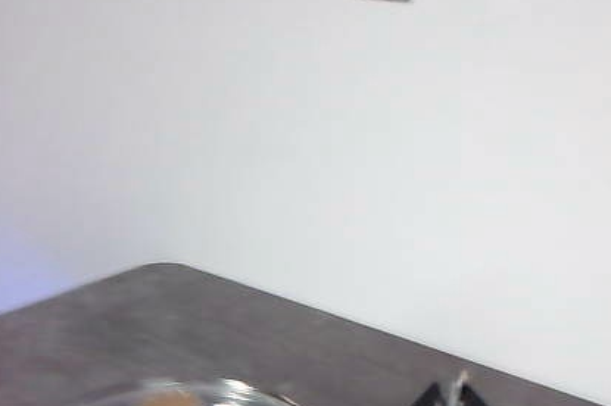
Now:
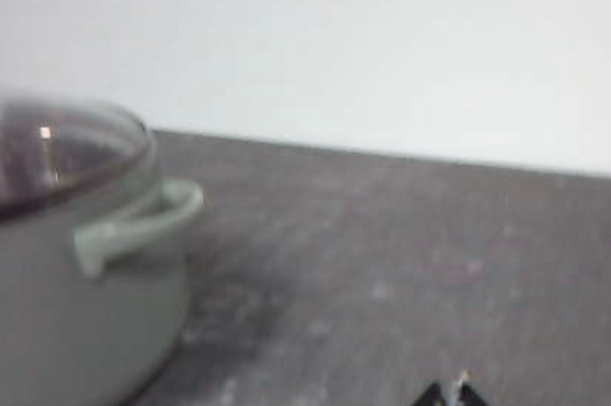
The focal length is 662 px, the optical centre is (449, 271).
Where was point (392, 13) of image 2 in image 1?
[553, 269]
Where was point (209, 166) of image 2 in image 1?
[376, 374]
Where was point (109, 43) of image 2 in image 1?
[315, 241]
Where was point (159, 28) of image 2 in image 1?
[357, 239]
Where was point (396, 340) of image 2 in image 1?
out of view
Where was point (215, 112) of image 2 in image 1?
[388, 310]
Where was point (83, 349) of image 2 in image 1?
out of view
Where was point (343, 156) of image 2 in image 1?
[489, 375]
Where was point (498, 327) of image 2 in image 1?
out of view
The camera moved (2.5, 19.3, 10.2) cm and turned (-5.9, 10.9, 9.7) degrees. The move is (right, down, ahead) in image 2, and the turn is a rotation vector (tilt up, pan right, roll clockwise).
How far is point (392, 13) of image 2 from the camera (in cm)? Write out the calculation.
In image 1: (553, 269)
Lens distortion: small
With the camera's turn undone = (553, 269) rotated by (5.9, -10.9, -9.7) degrees = (419, 194)
Parallax in y = 194 - 13 = 181 px
Pixels from centre = 194 - 271 = -77 px
Depth = (focal length * move down - pixels from centre * move ahead) / parallax = (662 * 19.3 - (-77) * 10.2) / 181 = (12776.6 - (-785.4)) / 181 = 13562 / 181 = 74.9 cm
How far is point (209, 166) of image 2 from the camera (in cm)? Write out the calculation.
In image 1: (376, 374)
Lens distortion: small
With the camera's turn undone = (376, 374) rotated by (5.9, -10.9, -9.7) degrees = (260, 330)
Parallax in y = 330 - 166 = 164 px
Pixels from centre = 330 - 271 = 59 px
Depth = (focal length * move down - pixels from centre * move ahead) / parallax = (662 * 19.3 - 59 * 10.2) / 164 = (12776.6 - 601.8) / 164 = 12174.8 / 164 = 74.2 cm
